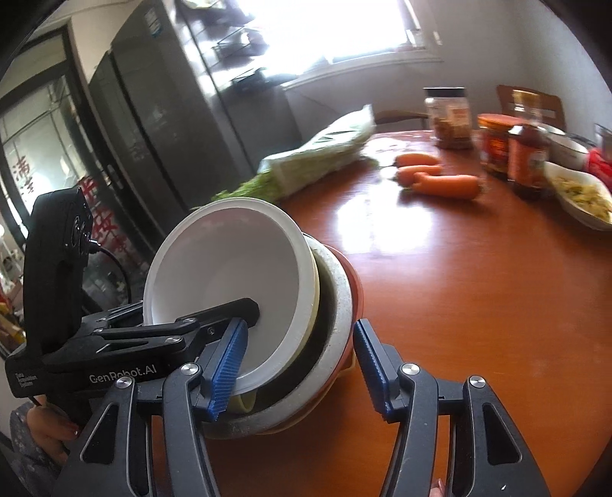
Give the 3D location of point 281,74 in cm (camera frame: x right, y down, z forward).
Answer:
(-9.5, -85.8, 83.1)

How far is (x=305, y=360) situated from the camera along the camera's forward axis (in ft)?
0.36

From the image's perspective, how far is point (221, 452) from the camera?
13.1 cm

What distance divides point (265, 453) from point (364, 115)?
58.3 cm

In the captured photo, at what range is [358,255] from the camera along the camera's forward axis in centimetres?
24.8

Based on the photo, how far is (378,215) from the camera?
0.961ft

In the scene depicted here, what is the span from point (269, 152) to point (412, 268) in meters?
1.00

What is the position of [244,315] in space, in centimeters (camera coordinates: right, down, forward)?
(-3.3, 3.2, 13.3)

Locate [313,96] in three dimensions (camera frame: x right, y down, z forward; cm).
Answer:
(6.5, -94.1, 111.1)

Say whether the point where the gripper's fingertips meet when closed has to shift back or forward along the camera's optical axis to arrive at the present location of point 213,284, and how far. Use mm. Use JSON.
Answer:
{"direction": "forward", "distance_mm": 24}

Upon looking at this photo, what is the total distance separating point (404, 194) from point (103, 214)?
1650 millimetres

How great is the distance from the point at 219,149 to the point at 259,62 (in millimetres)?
610

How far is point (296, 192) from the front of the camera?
42.8 centimetres

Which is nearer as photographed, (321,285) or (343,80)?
(321,285)

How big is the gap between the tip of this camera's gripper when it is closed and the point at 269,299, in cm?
2.7

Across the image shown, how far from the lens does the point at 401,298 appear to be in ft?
0.62

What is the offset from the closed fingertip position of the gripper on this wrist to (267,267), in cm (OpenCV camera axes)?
(-2.2, -3.3, 1.6)

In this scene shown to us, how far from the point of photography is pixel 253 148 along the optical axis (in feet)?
3.04

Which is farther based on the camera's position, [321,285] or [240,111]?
[240,111]

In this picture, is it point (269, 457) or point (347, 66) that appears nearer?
point (269, 457)

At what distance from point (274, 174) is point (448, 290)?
0.994 ft

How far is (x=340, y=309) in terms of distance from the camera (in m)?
0.11

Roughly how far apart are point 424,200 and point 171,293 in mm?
310

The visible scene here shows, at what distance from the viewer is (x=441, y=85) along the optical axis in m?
0.81

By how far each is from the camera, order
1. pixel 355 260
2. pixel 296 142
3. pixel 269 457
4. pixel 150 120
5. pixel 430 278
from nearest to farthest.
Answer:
1. pixel 269 457
2. pixel 430 278
3. pixel 355 260
4. pixel 150 120
5. pixel 296 142

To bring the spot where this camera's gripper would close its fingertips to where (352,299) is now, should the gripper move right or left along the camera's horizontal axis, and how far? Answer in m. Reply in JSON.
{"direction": "right", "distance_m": 0.024}

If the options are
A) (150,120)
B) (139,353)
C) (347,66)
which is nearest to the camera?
(139,353)
